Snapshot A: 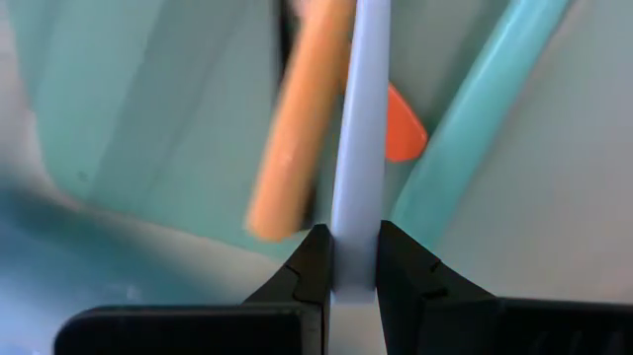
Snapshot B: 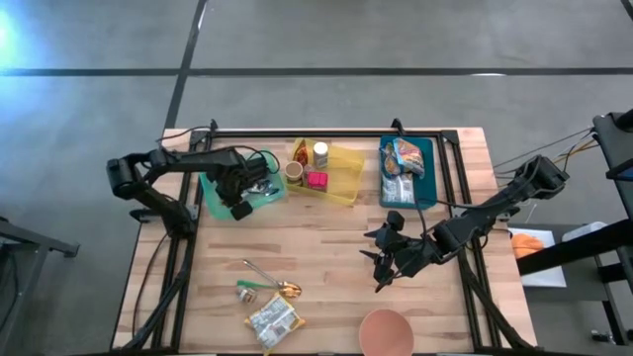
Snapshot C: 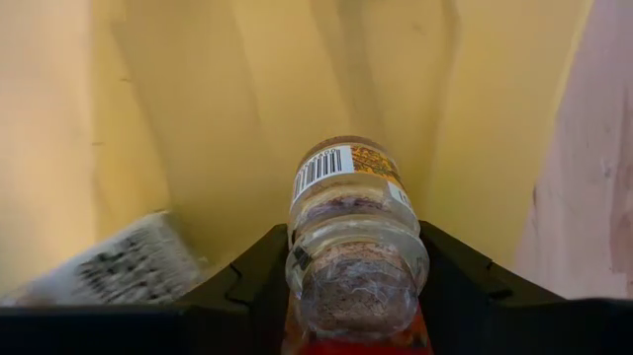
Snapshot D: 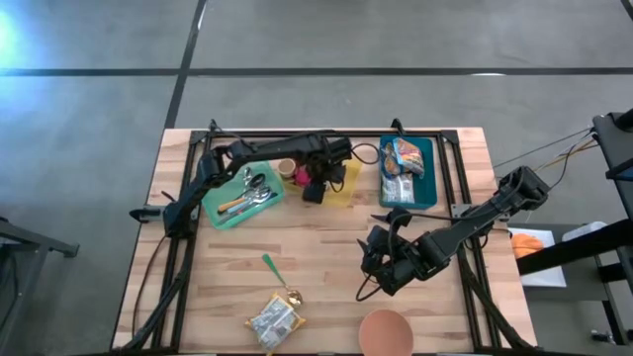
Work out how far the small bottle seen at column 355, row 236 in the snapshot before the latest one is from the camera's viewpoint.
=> Roughly 7.7 cm.
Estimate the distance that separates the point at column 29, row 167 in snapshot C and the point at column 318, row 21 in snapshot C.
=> Around 16.7 cm, point to point.
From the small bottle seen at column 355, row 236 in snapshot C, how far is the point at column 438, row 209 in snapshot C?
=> Roughly 9.6 cm.
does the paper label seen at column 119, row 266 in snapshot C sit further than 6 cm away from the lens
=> yep
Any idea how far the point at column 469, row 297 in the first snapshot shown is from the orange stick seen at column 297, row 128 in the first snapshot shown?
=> It's about 7.4 cm.
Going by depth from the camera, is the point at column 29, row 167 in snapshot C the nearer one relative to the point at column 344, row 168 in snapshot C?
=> nope
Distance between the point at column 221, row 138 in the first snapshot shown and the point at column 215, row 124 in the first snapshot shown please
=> I get 0.6 cm.
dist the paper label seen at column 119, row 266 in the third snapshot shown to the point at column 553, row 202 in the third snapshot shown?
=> 19.0 cm or so.
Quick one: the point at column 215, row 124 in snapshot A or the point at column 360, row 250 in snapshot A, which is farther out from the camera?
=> The point at column 215, row 124 in snapshot A, by depth.
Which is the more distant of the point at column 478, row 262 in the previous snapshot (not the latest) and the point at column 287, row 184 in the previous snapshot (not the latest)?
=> The farther one is the point at column 287, row 184 in the previous snapshot (not the latest).
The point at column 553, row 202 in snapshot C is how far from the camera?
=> Its depth is about 15.4 cm.
